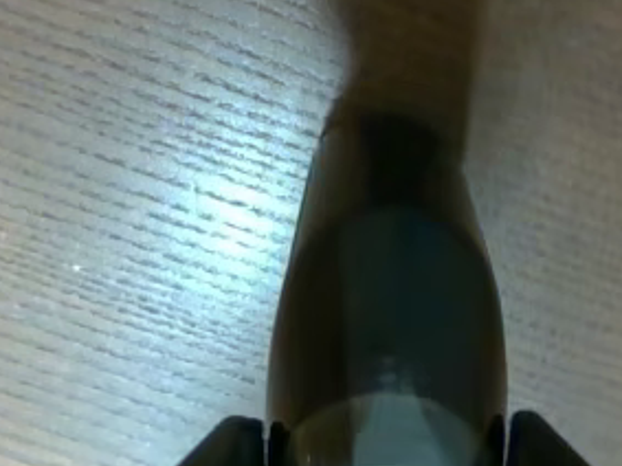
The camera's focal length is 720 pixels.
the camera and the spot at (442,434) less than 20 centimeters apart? yes
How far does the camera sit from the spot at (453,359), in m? 0.090 meters
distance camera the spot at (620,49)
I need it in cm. 14.2 centimeters
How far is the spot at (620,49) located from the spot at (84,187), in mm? 121 millimeters
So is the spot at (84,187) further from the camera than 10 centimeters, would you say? yes
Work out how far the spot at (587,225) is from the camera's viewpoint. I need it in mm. 159 millimeters
